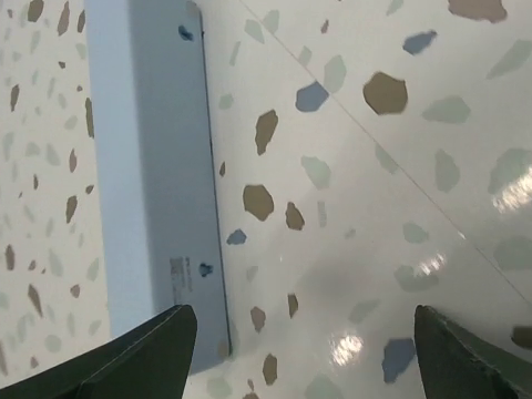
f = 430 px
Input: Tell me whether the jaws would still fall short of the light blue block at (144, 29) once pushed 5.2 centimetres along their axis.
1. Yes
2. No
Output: 1
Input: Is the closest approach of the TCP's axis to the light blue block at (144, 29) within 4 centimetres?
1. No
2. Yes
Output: 1
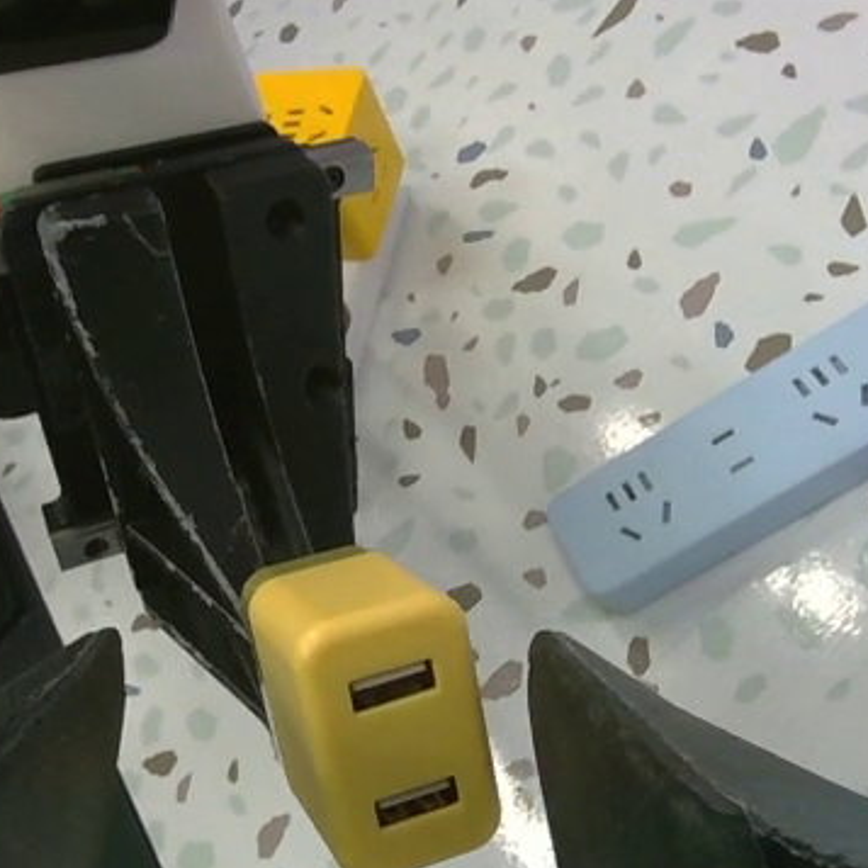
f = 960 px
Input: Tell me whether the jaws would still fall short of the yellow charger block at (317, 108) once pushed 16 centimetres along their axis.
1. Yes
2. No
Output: 1
